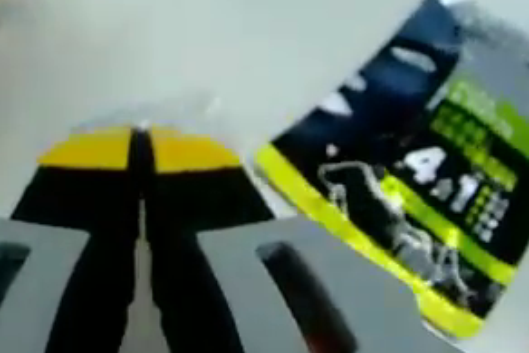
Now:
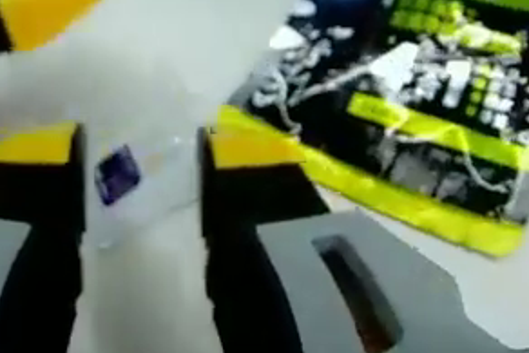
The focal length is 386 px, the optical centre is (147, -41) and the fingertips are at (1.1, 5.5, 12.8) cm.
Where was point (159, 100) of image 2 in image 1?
[193, 112]
